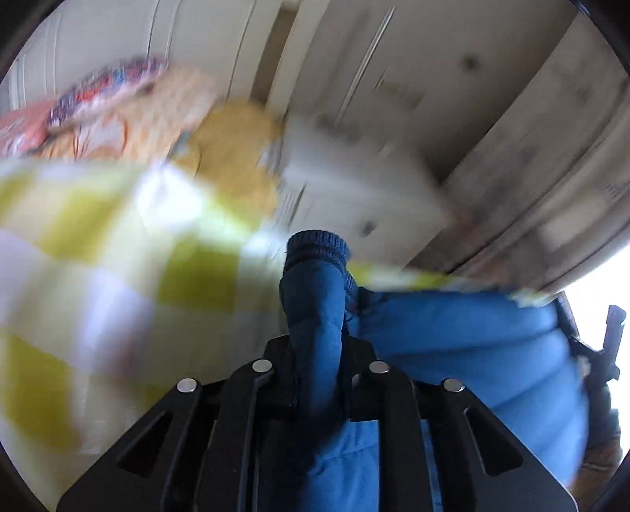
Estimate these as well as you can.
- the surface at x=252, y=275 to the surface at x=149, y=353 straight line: 93 millimetres
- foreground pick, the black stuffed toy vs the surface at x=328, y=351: not found
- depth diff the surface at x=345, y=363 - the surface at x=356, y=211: -526 millimetres
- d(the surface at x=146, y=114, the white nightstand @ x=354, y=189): 512 millimetres
